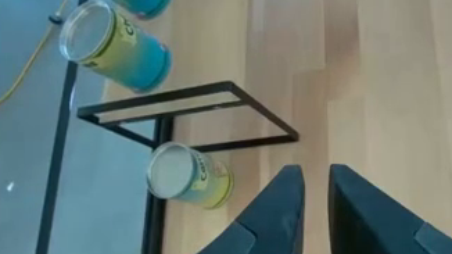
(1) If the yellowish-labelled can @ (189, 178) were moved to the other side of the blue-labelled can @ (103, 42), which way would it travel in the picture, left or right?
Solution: Left.
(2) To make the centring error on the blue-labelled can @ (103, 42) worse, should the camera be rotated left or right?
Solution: Right.
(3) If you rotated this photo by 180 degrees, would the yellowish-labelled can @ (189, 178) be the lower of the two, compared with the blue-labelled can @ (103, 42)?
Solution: No.
